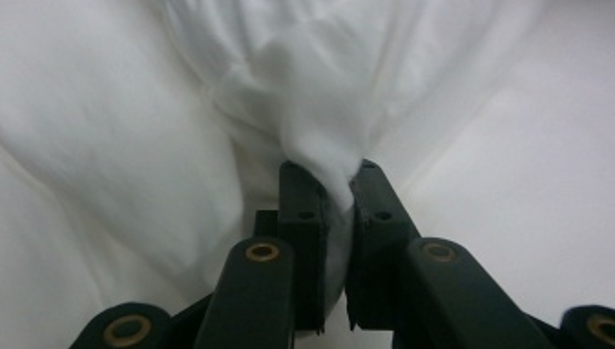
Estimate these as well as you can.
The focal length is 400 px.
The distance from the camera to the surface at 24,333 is 11 centimetres.
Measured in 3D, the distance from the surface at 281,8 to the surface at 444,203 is 8 centimetres.
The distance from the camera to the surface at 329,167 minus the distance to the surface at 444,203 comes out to -4 centimetres.
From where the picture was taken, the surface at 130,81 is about 13 centimetres away.
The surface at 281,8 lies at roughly 13 centimetres from the camera.
